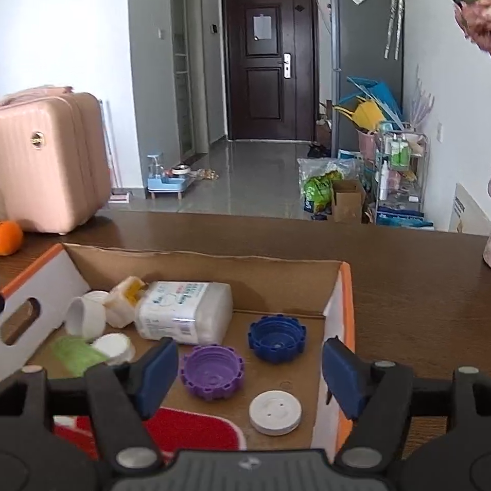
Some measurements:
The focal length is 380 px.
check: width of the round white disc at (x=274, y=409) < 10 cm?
Yes

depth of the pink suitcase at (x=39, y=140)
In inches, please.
About 20.2 in

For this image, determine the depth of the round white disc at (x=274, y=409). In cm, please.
About 28.0 cm

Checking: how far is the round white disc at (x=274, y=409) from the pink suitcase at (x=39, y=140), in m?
About 0.515 m

